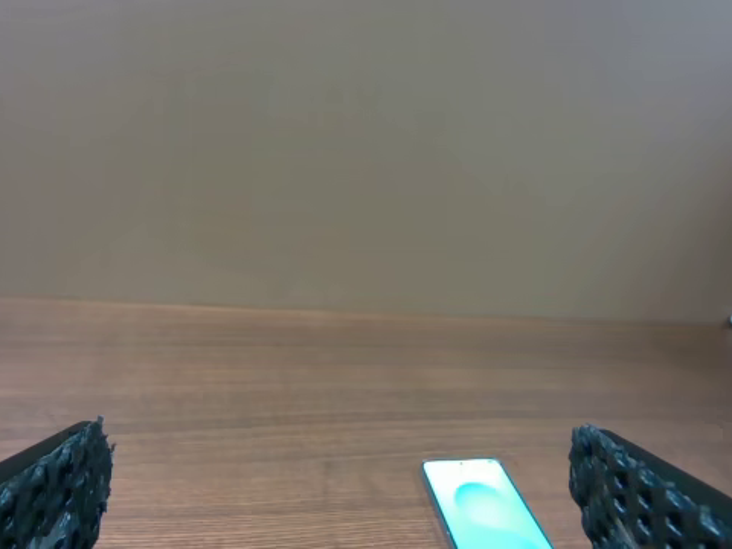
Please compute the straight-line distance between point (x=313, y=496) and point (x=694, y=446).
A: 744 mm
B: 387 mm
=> B
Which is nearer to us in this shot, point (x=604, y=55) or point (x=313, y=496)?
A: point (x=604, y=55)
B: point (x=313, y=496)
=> B
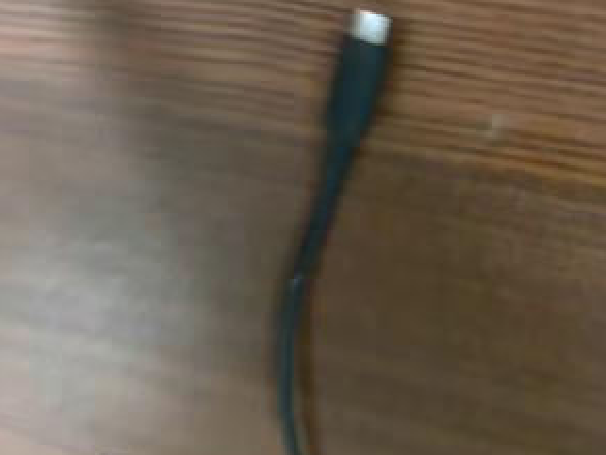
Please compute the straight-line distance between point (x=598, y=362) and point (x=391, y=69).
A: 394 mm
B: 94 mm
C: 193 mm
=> B
